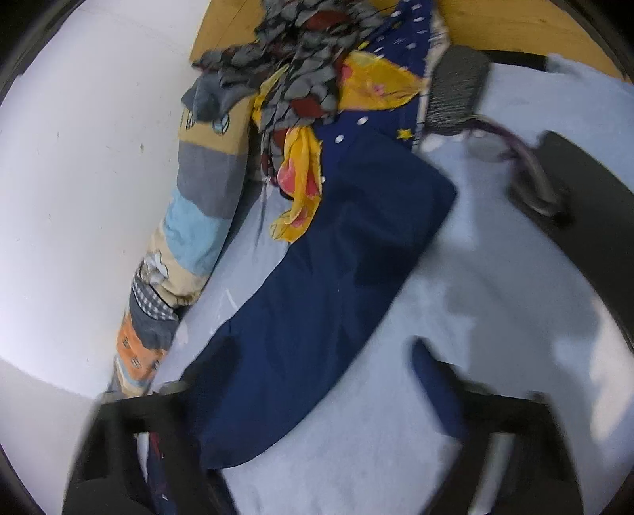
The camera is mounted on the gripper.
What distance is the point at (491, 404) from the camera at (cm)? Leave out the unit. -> 5.6
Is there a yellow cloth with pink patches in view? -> Yes, a yellow cloth with pink patches is bunched near the top.
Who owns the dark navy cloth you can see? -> Can't tell from the photo.
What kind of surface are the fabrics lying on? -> A pale blue-grey sheet.
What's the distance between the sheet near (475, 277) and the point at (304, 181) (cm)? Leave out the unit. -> 18.9
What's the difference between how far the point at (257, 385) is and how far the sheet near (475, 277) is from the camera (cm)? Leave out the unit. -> 10.1
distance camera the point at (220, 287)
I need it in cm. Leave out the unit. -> 40.6
